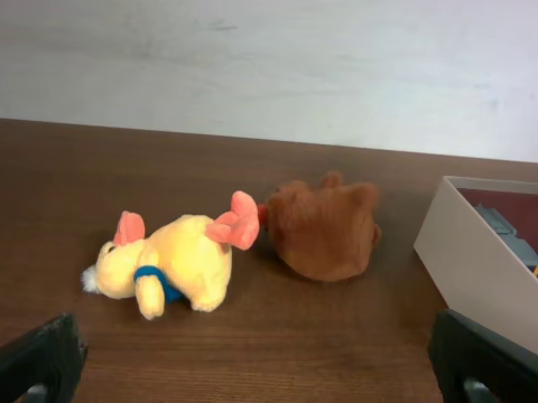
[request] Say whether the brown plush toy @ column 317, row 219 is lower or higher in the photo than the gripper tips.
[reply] higher
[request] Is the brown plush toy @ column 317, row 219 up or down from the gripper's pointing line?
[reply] down
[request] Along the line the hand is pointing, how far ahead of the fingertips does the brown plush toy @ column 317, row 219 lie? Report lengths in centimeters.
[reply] 21.7 cm
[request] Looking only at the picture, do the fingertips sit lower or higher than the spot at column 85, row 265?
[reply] lower
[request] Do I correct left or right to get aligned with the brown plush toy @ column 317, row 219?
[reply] right
